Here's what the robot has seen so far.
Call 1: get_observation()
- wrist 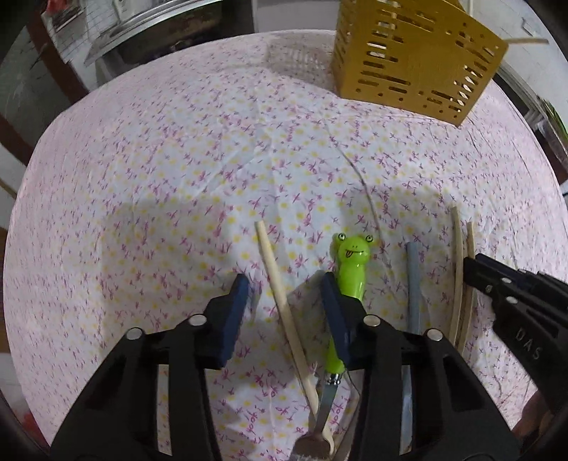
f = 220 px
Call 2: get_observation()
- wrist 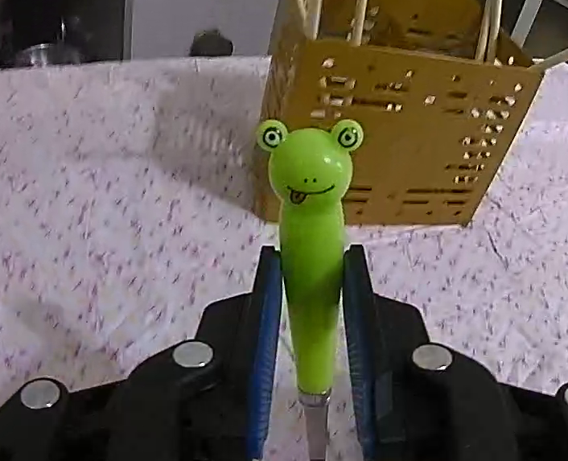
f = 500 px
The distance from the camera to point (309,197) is 11.4 centimeters.
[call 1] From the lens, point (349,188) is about 14.0 centimeters away.
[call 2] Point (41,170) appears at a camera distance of 30.0 centimeters.
